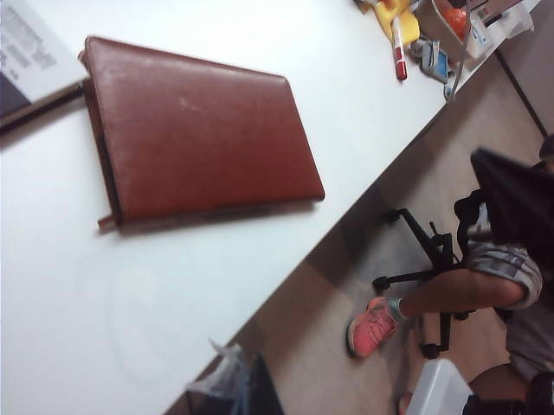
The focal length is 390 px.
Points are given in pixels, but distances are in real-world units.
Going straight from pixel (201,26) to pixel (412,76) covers 0.472 meters.
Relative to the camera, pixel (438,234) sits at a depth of 2.025 meters.
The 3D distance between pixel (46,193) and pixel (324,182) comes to 0.285 meters.
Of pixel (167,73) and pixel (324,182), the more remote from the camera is pixel (324,182).
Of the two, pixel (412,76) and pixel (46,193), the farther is pixel (412,76).
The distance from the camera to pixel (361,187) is 0.508 meters.
